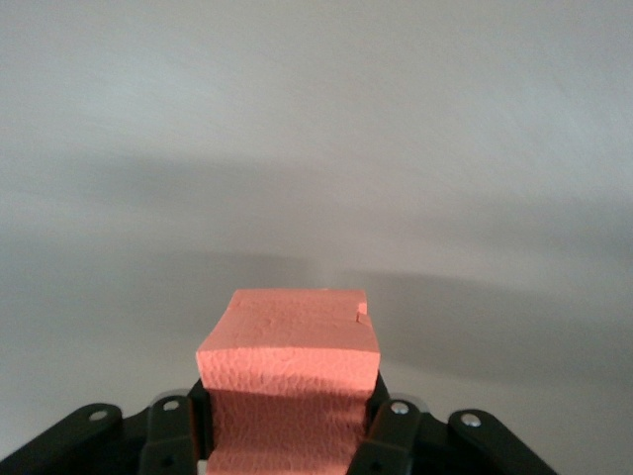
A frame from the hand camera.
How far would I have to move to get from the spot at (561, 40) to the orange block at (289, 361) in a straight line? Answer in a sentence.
As the crow flies, the spot at (561, 40) to the orange block at (289, 361) is 22.6 cm.
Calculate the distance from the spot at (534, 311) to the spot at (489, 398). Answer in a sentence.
distance from the spot at (534, 311) to the spot at (489, 398) is roughly 6.9 cm
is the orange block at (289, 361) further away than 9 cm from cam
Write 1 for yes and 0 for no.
1
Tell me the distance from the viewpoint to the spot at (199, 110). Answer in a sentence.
The spot at (199, 110) lies at roughly 24.9 cm from the camera.
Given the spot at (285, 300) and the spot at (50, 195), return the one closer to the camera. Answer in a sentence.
Measured from the camera, the closer of the spot at (285, 300) and the spot at (50, 195) is the spot at (285, 300).
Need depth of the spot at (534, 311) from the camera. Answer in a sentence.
The spot at (534, 311) is at a depth of 24.4 cm.
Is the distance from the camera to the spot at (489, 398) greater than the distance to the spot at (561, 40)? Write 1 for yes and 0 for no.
1
